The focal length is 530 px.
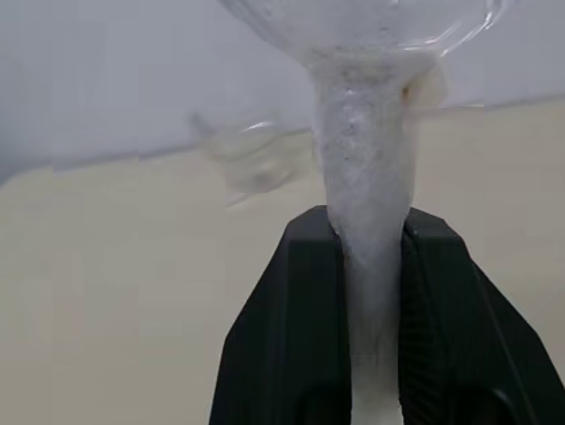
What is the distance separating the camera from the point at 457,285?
0.225ft

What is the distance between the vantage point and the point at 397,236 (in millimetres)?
79

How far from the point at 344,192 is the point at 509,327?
29mm

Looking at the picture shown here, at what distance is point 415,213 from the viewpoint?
0.08 metres

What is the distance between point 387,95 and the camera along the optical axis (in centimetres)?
8.3

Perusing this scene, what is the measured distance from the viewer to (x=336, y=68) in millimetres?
86

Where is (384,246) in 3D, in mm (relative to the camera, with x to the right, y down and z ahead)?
(15, 5, 78)

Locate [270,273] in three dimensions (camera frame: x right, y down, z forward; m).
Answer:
(-0.002, 0.008, 0.073)

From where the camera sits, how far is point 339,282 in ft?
0.23

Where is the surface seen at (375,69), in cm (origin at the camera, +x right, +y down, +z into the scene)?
(1.5, -2.3, 8.5)

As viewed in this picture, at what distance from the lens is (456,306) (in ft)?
0.22

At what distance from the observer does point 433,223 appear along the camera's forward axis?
8.0 cm

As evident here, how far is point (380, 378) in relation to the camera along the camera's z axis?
0.266 feet
